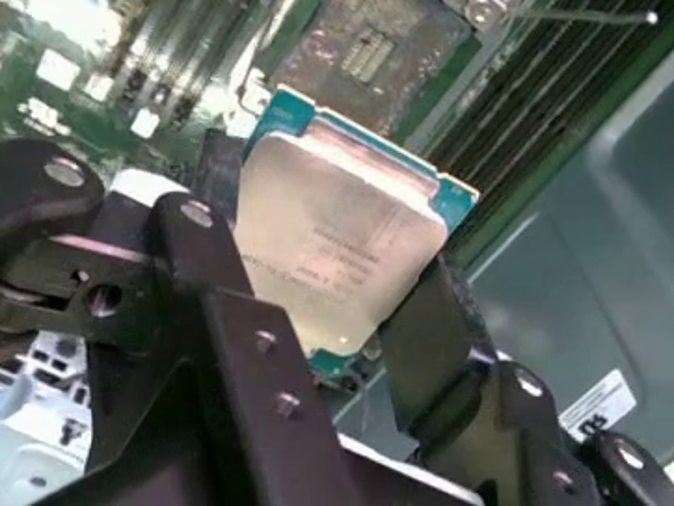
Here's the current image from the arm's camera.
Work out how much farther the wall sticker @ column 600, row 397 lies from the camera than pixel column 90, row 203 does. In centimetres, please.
The gap is 12.5 cm.
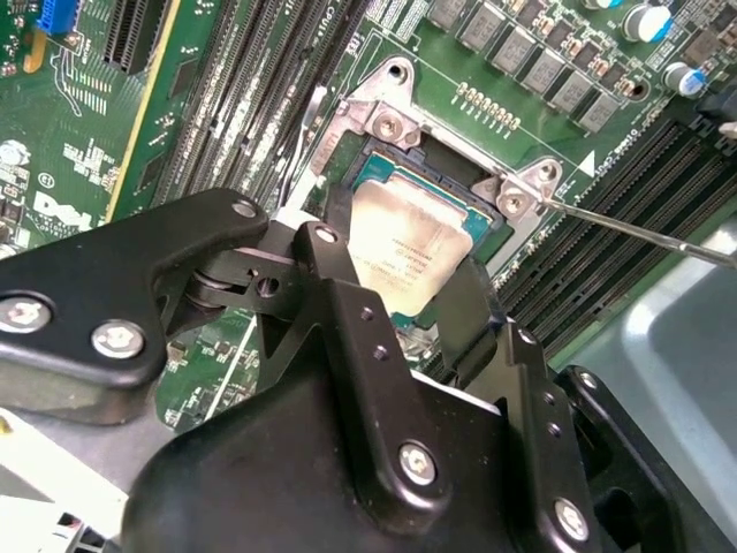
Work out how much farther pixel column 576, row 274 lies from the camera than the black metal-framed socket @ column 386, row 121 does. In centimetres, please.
The gap is 3.1 cm.
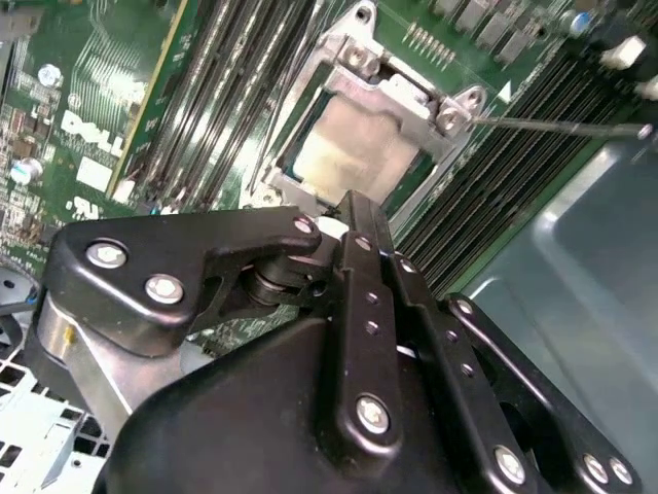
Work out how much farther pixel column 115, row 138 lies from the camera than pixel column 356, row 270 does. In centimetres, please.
The gap is 6.9 cm.
